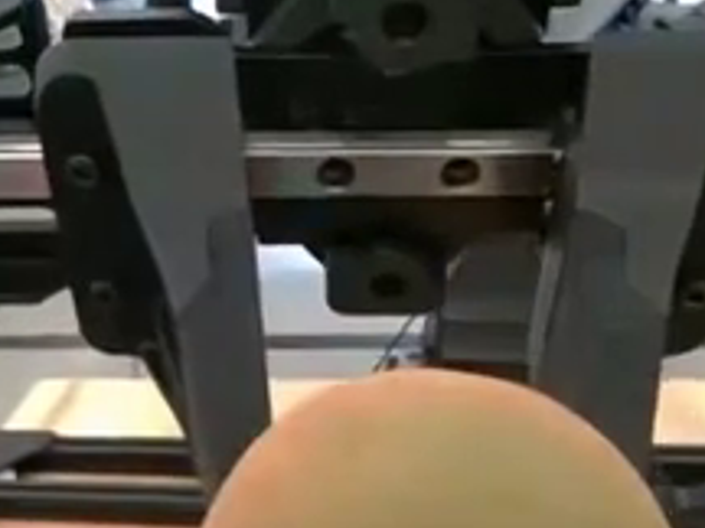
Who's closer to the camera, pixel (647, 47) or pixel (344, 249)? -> pixel (647, 47)
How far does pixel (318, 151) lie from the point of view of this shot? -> 17.3 cm
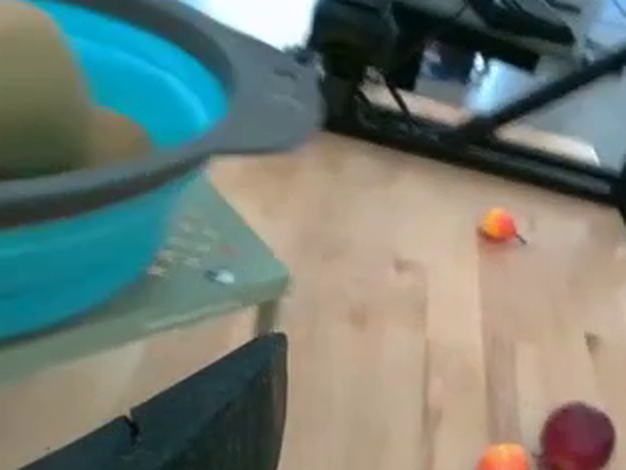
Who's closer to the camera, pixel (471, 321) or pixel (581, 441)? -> pixel (581, 441)
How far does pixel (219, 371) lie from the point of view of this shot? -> 9.1 cm
